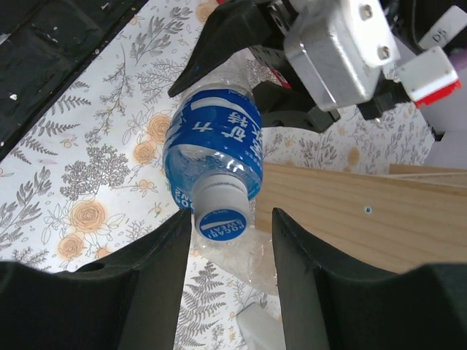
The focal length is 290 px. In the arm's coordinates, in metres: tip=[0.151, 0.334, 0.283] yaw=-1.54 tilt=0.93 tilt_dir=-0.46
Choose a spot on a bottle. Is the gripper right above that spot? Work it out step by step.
Bottle: at (213, 147)
Spot straight below the gripper: (231, 215)
Gap right in the image: about -0.003 m
Gap up in the image: about 0.035 m
Image right, in the arm's axes = (cos(yaw), sin(yaw)) = (cos(-1.54), sin(-1.54)) = (0.031, -1.000)
Image up, in the arm's axes = (-sin(yaw), cos(yaw)) = (1.000, 0.031)
Move = gap right * image right + gap up * image up = -0.003 * (0.031, -1.000) + 0.035 * (1.000, 0.031) = (0.035, 0.004) m
New position = tip + move = (0.151, 0.334) + (0.035, 0.004) = (0.186, 0.338) m
Distance to move = sqrt(0.035^2 + 0.004^2) = 0.035 m
Lined up (within 0.02 m)? 0.035 >= 0.02, so no
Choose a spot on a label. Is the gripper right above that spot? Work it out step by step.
Label: at (446, 28)
Spot straight below the gripper: (231, 215)
Gap right in the image: about 0.125 m
Gap up in the image: about 0.106 m
Image right, in the arm's axes = (cos(yaw), sin(yaw)) = (cos(-1.54), sin(-1.54)) = (0.031, -1.000)
Image up, in the arm's axes = (-sin(yaw), cos(yaw)) = (1.000, 0.031)
Move = gap right * image right + gap up * image up = 0.125 * (0.031, -1.000) + 0.106 * (1.000, 0.031) = (0.110, -0.122) m
New position = tip + move = (0.151, 0.334) + (0.110, -0.122) = (0.261, 0.212) m
Distance to move = sqrt(0.110^2 + (-0.122)^2) = 0.164 m
Lined up (within 0.02 m)? 0.164 >= 0.02, so no
